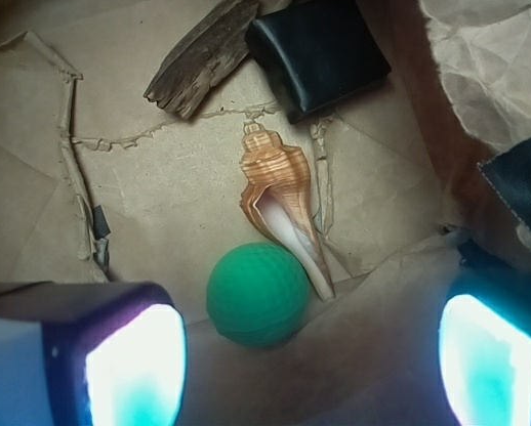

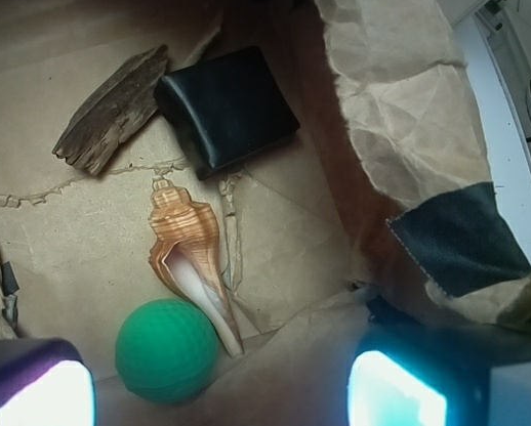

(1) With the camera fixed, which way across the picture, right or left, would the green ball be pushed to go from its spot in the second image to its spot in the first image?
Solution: Right
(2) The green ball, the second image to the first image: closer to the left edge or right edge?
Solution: Right edge
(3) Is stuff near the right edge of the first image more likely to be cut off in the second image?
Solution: No
